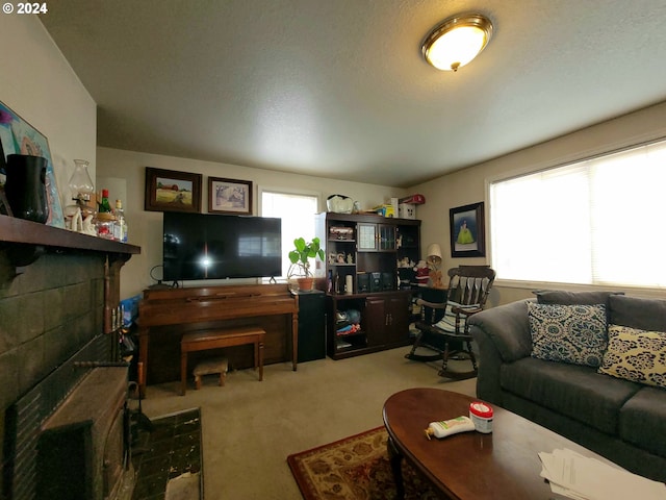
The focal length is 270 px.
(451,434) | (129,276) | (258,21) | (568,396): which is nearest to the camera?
(451,434)

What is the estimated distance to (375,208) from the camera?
4047 millimetres

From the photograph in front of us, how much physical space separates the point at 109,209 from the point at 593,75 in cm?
337

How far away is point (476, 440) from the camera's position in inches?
44.7

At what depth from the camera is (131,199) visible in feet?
9.37

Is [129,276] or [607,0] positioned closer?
[607,0]

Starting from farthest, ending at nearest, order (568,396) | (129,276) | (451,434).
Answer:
(129,276), (568,396), (451,434)

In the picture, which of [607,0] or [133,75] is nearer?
[607,0]

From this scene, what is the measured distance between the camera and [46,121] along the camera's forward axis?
1.41 metres

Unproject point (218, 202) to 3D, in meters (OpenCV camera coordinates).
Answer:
(-1.40, -0.58, 3.24)

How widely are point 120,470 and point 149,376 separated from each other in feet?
5.23

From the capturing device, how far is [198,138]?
2625mm

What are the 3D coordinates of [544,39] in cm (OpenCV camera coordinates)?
(117, -117, 148)

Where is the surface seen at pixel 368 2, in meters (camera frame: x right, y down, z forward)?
(0.17, -1.16, 1.25)

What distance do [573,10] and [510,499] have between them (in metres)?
2.11

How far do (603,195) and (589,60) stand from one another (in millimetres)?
1355

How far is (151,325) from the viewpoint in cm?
236

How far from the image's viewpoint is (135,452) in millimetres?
1620

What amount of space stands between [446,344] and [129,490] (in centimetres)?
264

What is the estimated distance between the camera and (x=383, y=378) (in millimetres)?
2689

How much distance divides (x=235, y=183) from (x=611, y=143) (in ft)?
12.5

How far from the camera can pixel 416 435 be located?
1.16 meters

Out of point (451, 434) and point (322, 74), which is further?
point (322, 74)
